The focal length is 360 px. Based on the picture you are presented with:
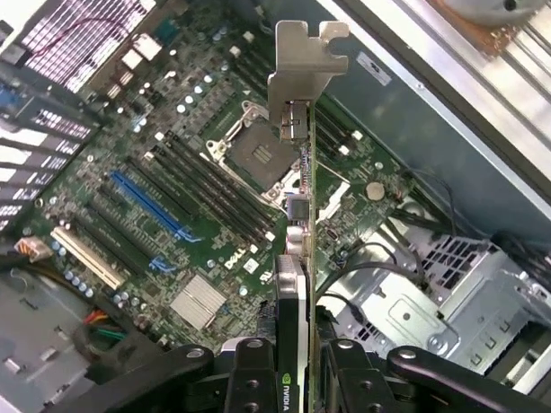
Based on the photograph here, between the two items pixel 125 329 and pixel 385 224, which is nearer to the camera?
pixel 125 329

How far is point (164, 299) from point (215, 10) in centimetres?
30.7

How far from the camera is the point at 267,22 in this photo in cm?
33.8

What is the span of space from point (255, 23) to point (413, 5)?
0.618ft

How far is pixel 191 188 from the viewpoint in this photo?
1.209ft

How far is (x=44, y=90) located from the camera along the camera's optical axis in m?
0.285

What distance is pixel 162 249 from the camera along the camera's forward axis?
370 mm

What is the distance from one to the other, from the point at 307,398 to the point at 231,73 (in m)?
0.322

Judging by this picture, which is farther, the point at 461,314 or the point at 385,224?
the point at 385,224

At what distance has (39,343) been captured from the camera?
11.08 inches

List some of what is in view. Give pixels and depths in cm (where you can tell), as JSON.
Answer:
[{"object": "motherboard", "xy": [170, 170], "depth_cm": 36.6}, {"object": "square chip socket", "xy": [252, 148], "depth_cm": 36.9}, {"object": "gpu", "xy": [303, 215]}]

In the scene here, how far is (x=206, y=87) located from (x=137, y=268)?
0.662ft

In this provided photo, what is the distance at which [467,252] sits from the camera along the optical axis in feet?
1.075

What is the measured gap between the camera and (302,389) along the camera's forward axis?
13.2 centimetres

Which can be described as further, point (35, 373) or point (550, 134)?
point (550, 134)

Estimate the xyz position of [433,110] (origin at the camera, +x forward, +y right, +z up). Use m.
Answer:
(0.230, 0.104, 0.063)

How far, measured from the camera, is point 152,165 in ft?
1.204

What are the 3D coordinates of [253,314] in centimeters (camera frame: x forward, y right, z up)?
(37.4, -2.3, -11.5)
